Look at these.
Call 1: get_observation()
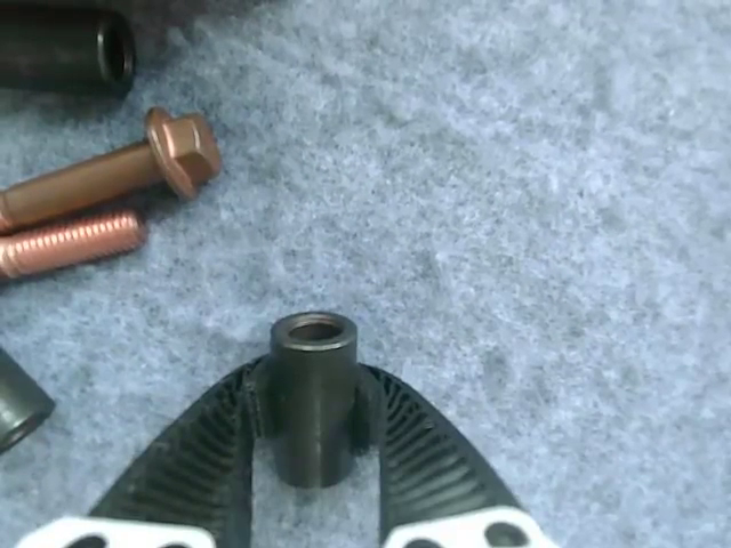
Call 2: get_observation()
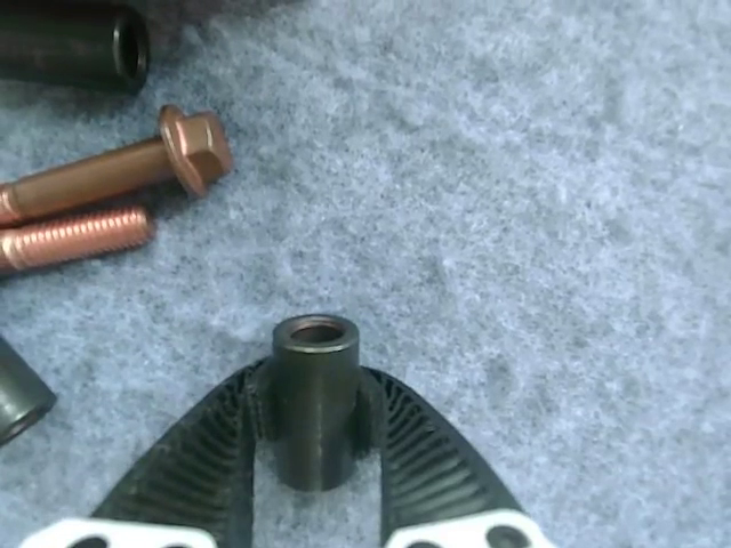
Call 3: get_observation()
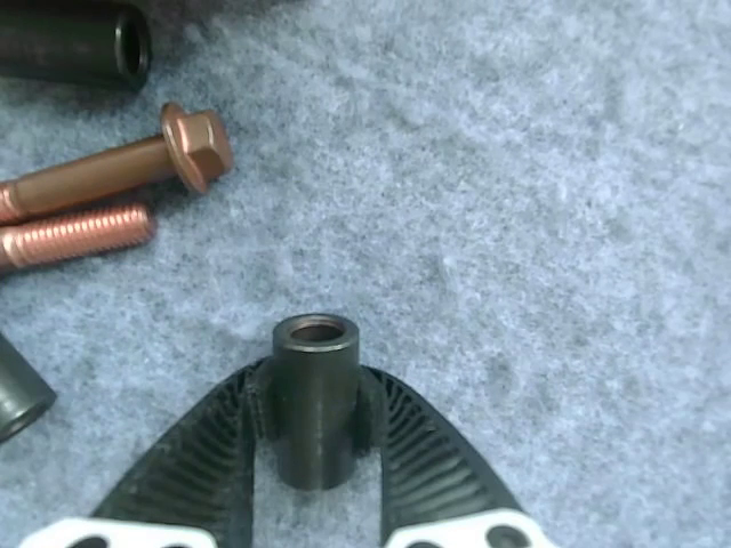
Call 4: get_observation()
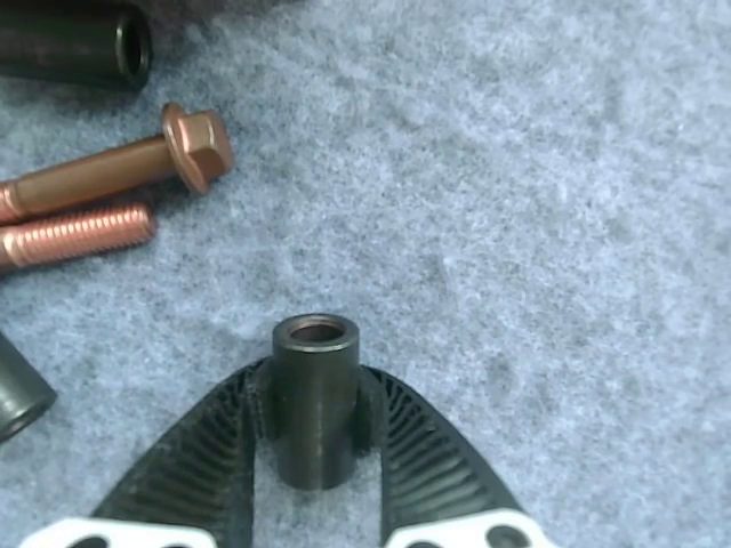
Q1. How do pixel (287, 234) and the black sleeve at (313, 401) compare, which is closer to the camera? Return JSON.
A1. {"answer": "black sleeve at (313, 401)"}

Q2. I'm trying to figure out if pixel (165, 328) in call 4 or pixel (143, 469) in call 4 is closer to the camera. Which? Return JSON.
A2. {"answer": "pixel (143, 469) in call 4"}

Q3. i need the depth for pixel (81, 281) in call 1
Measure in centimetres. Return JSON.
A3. {"answer_cm": 13.4}

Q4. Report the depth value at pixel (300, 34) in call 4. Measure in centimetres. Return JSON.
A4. {"answer_cm": 13.2}

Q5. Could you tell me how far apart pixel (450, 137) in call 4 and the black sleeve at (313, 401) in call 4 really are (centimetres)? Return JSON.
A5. {"answer_cm": 7.4}

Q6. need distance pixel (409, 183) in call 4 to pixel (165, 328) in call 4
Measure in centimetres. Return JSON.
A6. {"answer_cm": 7.2}

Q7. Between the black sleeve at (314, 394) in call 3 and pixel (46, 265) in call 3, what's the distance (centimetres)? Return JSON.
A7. {"answer_cm": 7.8}

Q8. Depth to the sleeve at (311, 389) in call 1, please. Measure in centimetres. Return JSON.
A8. {"answer_cm": 10.5}

